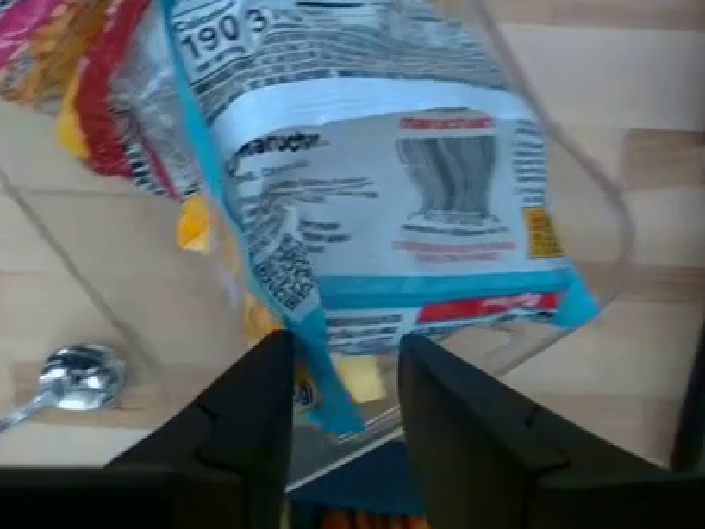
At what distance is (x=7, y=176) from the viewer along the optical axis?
0.265 m

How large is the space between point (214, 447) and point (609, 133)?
0.890 feet

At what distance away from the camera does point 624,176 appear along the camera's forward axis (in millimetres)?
286

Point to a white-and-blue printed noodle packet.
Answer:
(392, 174)

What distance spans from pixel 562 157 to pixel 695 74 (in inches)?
2.69

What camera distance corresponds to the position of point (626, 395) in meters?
0.319

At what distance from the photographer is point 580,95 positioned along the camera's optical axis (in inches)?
10.80

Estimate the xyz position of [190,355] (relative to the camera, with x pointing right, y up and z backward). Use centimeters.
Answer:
(-8.8, -4.9, -29.6)

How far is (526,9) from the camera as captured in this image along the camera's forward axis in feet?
0.860

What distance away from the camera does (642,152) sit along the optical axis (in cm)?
28.3

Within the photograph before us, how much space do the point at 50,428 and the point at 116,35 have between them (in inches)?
9.65

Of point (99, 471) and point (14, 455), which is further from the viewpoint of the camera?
point (14, 455)

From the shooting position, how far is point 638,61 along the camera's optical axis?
0.891 ft

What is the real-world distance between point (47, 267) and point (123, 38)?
0.582 ft

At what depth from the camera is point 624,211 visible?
291 millimetres

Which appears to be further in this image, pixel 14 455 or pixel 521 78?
pixel 14 455

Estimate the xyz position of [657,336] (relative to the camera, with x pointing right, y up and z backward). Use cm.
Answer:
(15.9, -3.8, -31.1)

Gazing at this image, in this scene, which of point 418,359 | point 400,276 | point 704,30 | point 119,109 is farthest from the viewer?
point 704,30
